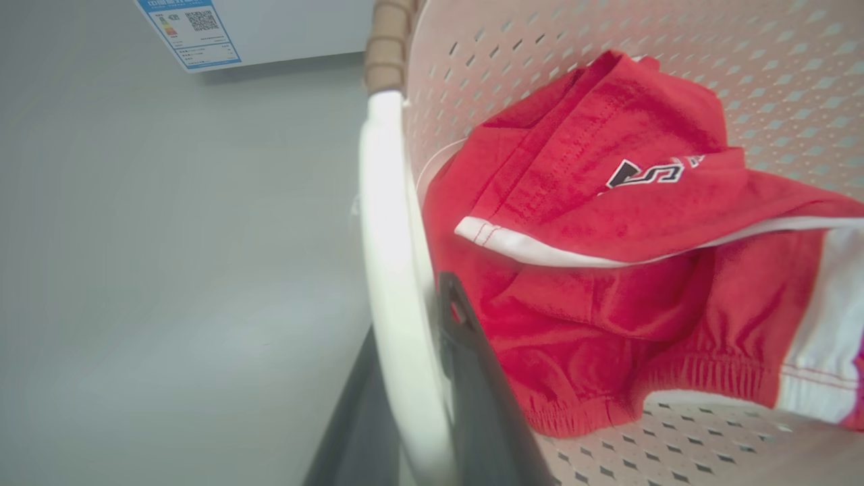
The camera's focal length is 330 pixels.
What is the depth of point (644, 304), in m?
0.170
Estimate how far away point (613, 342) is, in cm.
17.7
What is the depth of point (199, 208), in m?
0.410
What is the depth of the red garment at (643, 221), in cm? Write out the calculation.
True size ≈ 16.7 cm
Opposite edges: (639, 62), (648, 393)
Size in pixels = sqrt((648 - 639)^2 + (393 - 62)^2) = 331 px
Depth = focal length * true size / size in pixels = 330 * 16.7 / 331 = 16.6 cm
